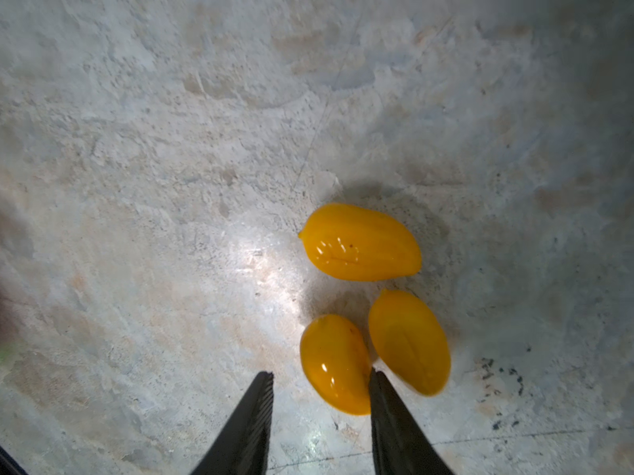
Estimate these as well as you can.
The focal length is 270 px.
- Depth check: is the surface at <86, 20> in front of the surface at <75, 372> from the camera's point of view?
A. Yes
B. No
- A. Yes
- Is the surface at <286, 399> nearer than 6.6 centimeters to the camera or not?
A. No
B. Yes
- A. No
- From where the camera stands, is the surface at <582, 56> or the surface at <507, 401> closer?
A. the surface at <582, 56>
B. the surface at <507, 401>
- A. the surface at <582, 56>
